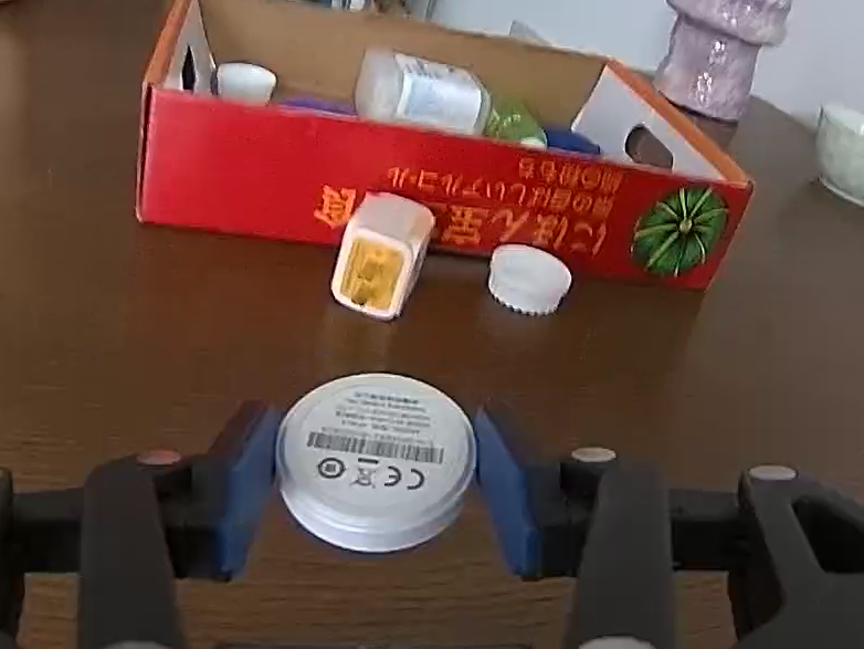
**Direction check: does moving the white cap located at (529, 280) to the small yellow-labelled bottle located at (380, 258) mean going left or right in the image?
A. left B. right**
A

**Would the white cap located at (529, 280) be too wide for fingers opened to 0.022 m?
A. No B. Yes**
B

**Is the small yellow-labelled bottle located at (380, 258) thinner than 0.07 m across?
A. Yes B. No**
A

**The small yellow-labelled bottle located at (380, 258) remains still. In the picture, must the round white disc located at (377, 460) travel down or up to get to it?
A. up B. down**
A

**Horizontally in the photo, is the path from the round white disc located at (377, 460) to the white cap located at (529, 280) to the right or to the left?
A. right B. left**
A

